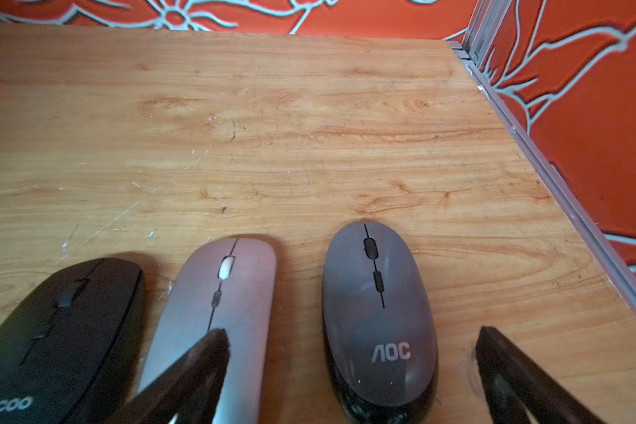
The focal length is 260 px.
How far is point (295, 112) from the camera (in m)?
0.27
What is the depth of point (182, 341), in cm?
13.0
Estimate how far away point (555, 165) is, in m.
0.30
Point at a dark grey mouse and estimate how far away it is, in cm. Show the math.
Position in the image: (379, 314)
Edge pixels: (323, 331), (433, 323)
Size in pixels = sqrt((433 - 323)^2 + (331 - 323)^2) = 110 px
Actual size ≈ 6.0 cm
Distance from the camera = focal length * actual size / size in pixels = 260 * 6.0 / 110 = 14.2 cm
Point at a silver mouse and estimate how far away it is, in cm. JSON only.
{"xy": [225, 289], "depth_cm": 14.6}
